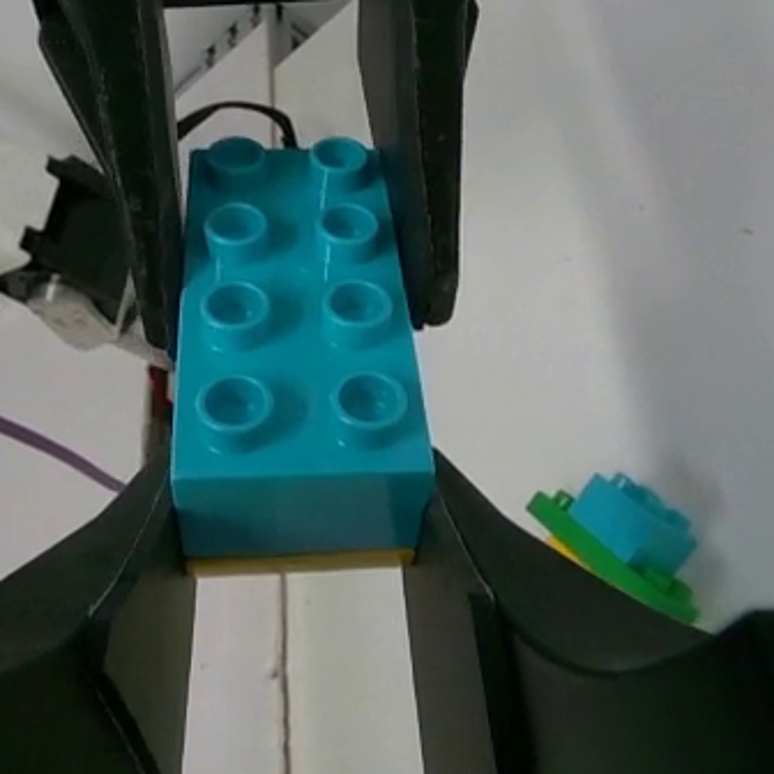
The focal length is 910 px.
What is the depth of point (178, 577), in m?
0.113
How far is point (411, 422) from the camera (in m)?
0.117
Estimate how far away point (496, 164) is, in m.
0.484
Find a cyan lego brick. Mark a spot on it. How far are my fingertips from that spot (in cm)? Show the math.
Where the fingertips would meet: at (301, 468), depth ≈ 14.9 cm
Cyan lego brick: at (305, 457), depth ≈ 11.3 cm
Forward = object depth - fingertip depth = 11.3 - 14.9 = -3.6 cm
Right of the fingertips ≈ 0.1 cm
Down from the fingertips ≈ -0.7 cm
Total distance = √(forward² + right² + down²) = √((-3.6)² + 0.1² + (-0.7)²) = 3.7 cm
